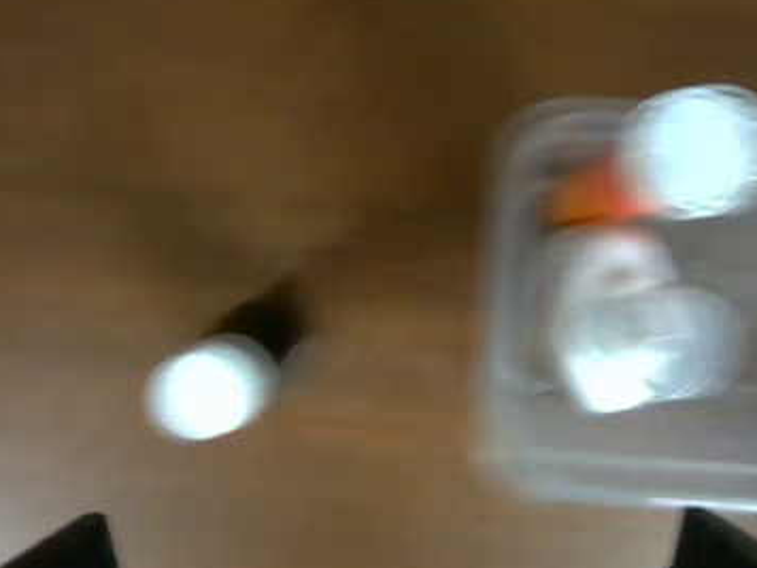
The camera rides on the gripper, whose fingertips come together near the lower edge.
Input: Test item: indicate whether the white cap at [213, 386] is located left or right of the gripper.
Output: The white cap at [213, 386]? left.
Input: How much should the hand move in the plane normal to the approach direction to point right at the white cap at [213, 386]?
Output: Go 5.8cm to the left and 4.6cm down.
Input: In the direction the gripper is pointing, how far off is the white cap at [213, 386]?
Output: Approx. 11.2cm.
